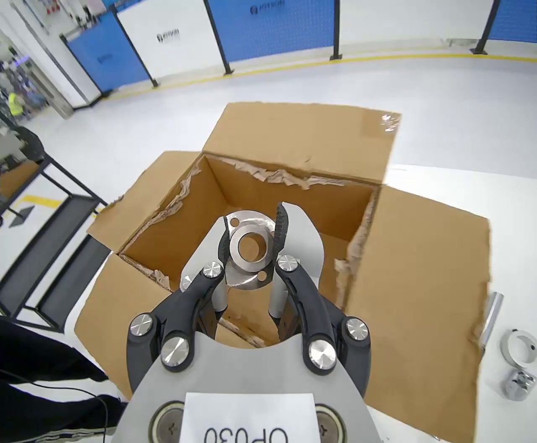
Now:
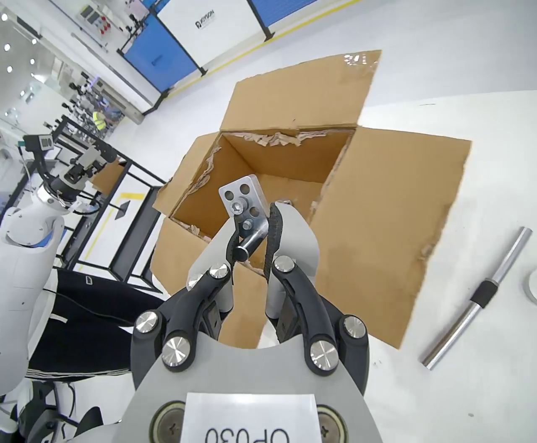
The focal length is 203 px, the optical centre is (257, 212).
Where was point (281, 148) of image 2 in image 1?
[282, 187]
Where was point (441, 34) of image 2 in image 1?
[380, 107]
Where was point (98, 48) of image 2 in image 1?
[38, 28]
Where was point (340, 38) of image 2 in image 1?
[298, 91]
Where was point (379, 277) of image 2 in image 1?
[441, 366]
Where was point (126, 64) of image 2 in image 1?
[67, 53]
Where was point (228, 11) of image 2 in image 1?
[196, 35]
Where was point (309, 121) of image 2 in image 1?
[326, 166]
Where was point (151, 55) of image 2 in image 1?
[99, 51]
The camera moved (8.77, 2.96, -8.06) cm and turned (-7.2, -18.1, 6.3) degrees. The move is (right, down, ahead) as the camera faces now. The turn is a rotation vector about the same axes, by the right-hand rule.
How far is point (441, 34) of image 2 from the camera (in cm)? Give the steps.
Match in image 1: (380, 107)
Lens distortion: too large to triangulate
Depth by eye ≈ 114.8 cm
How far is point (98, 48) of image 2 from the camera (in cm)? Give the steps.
Match in image 1: (38, 28)
Lens distortion: too large to triangulate
Depth by eye ≈ 316.4 cm
